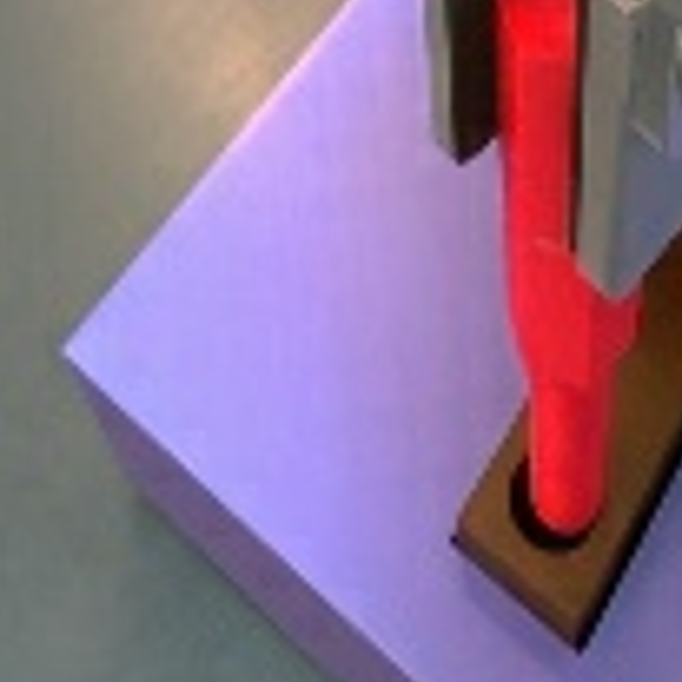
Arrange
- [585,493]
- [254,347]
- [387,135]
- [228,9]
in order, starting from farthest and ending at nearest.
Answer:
[228,9] > [387,135] > [254,347] > [585,493]

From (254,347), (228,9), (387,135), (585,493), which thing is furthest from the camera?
(228,9)

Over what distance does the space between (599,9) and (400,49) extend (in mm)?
168

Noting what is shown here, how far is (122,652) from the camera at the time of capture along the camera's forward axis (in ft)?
0.917

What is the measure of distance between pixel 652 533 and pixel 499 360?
0.153ft

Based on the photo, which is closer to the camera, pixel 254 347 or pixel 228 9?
pixel 254 347

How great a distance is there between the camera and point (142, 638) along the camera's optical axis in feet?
0.919

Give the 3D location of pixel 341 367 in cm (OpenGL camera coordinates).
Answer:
(0.1, -0.5, -24.3)

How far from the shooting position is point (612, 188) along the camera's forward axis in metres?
0.131

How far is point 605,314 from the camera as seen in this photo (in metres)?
0.169

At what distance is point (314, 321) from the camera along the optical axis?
0.249 m

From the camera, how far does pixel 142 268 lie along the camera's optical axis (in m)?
0.263

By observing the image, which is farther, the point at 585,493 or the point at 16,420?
the point at 16,420

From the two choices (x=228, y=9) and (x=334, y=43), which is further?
(x=228, y=9)

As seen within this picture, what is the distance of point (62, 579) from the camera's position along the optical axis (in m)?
0.291

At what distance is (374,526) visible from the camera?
0.224m

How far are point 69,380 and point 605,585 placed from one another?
0.574ft

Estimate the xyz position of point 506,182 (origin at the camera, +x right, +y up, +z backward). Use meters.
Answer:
(0.026, 0.018, -0.158)

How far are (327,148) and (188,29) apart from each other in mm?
120

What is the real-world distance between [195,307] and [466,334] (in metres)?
0.065

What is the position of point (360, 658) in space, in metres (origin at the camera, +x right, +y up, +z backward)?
(0.005, -0.053, -0.231)

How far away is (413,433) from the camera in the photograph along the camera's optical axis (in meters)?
0.233

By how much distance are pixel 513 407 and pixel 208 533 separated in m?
0.081
